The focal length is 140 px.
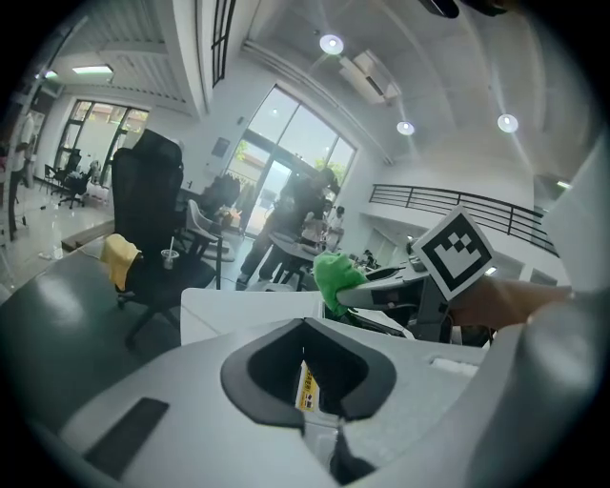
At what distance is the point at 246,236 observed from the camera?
3.623 meters

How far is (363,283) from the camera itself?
0.192 m

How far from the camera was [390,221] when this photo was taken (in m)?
4.642

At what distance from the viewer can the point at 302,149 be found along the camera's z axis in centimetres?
362.2

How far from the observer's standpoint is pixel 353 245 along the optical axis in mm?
5274

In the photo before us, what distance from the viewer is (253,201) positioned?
11.049 feet

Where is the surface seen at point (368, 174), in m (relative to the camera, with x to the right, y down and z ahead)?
(2.368, -2.540, 4.639)

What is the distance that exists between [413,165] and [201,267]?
231.13 inches

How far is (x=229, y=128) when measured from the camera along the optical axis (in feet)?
8.233

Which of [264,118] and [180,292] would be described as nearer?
[180,292]

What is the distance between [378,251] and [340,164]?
409.3cm

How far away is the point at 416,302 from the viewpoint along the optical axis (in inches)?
5.15

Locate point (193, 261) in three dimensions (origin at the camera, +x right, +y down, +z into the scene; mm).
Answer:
(-720, 110, 820)

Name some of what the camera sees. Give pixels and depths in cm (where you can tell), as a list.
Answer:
- black office chair (147, 210)
- cloth (334, 277): 20.0 cm
- yellow stove label (308, 387)

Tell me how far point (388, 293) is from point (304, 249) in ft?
4.360

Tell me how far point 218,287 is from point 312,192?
1309 millimetres

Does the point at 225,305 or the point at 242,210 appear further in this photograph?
the point at 242,210

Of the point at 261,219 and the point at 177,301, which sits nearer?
the point at 177,301
